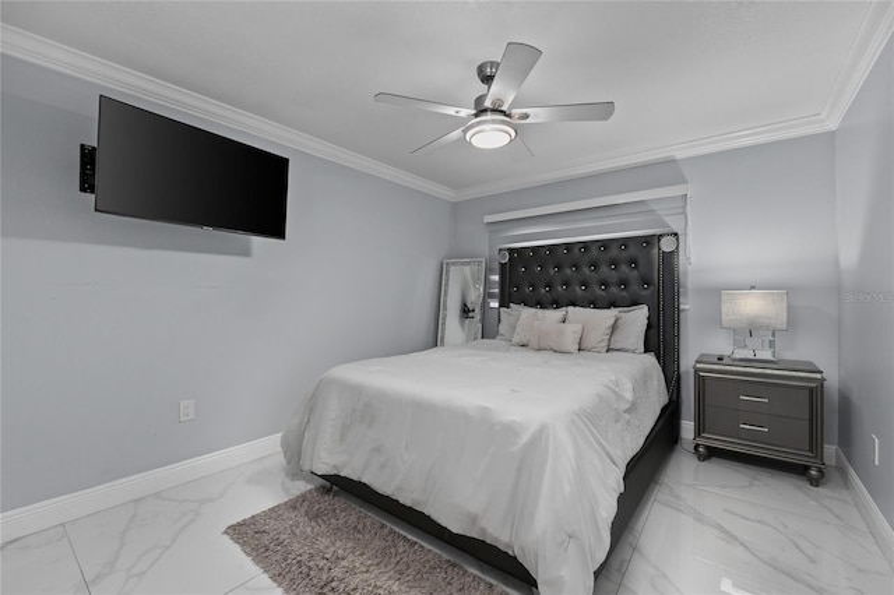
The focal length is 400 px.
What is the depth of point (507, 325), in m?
3.67
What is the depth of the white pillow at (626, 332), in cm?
303.9
